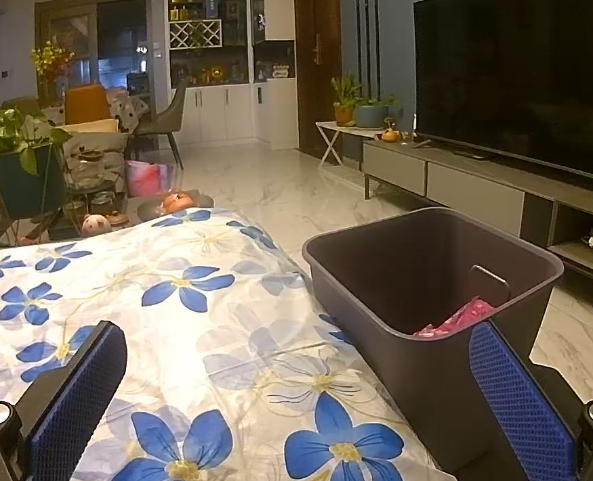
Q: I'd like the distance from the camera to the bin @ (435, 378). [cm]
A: Around 33.5 centimeters
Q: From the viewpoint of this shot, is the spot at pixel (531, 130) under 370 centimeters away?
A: Yes
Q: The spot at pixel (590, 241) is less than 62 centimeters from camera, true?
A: No
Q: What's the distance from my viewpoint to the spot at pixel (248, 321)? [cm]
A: Around 38.8 centimeters
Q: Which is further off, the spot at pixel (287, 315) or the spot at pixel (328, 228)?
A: The spot at pixel (328, 228)
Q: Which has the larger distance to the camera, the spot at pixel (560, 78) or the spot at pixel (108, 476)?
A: The spot at pixel (560, 78)
